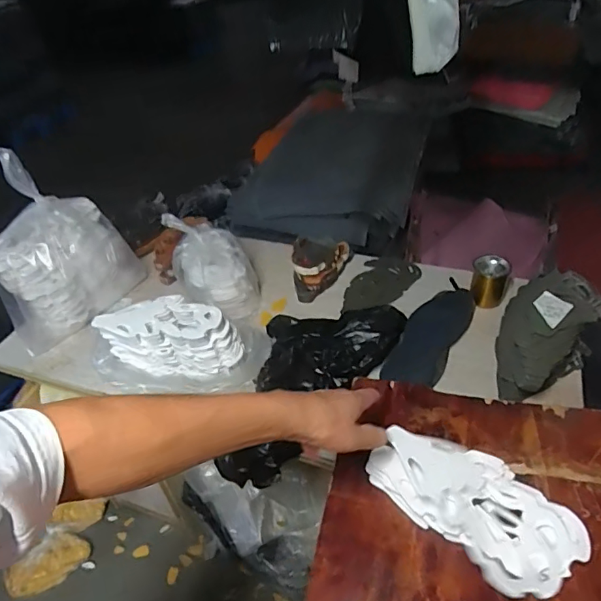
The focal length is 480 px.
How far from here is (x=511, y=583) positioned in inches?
19.00

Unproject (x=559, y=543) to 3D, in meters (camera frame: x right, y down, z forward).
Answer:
(0.283, 0.266, 0.526)

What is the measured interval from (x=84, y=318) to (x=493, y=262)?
0.90 m

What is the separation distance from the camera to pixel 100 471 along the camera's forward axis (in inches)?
15.31

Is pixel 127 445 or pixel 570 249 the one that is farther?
pixel 570 249

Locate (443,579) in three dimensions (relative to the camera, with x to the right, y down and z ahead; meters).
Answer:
(0.159, 0.309, 0.533)

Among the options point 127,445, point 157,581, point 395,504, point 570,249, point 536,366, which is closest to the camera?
point 127,445

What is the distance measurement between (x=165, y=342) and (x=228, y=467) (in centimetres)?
25.9

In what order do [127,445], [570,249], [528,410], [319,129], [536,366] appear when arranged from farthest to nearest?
[319,129], [570,249], [536,366], [528,410], [127,445]

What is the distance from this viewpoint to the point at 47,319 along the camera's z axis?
3.362 feet

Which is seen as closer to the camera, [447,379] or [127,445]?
[127,445]

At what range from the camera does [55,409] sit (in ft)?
1.25

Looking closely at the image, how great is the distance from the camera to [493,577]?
0.49 meters

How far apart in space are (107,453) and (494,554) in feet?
1.36

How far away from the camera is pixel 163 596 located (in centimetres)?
136.3

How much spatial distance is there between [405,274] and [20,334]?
2.953 ft

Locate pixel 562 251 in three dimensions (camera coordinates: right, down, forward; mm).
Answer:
(972, -181, 1791)

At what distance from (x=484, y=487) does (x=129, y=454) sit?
417 mm

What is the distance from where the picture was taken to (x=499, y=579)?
484mm

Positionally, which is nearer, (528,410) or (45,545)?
(528,410)

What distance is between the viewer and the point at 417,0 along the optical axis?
1.969 ft

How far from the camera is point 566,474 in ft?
1.99

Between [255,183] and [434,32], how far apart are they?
53.60 inches
